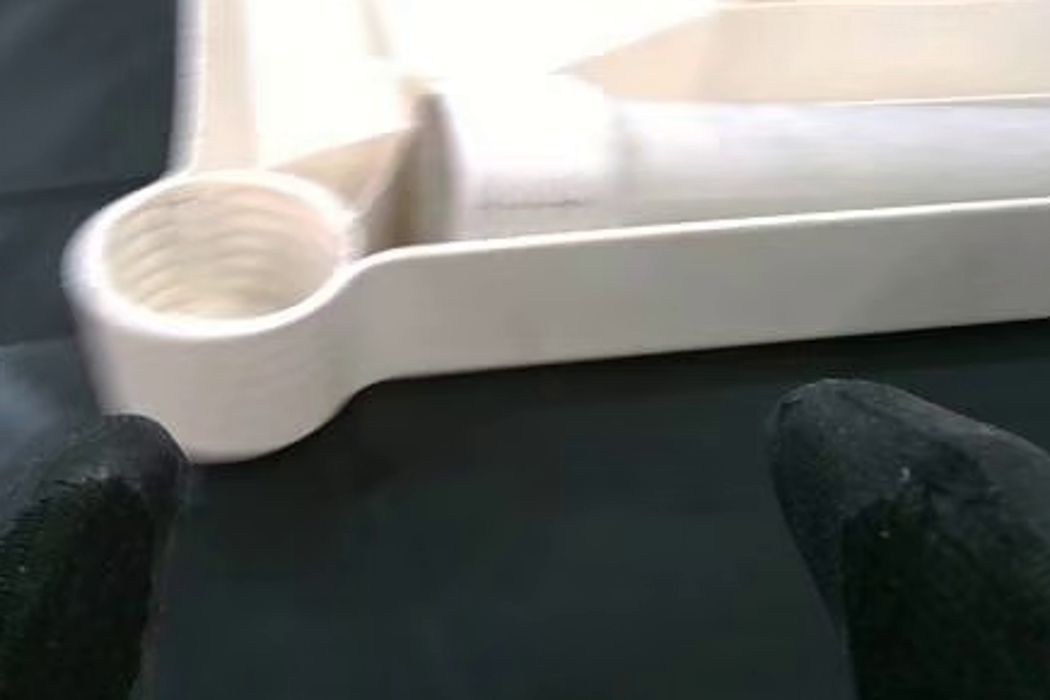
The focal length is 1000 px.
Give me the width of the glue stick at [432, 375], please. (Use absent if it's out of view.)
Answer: absent
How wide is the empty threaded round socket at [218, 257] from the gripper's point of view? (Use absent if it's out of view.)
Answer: I'd put it at 5.1cm.
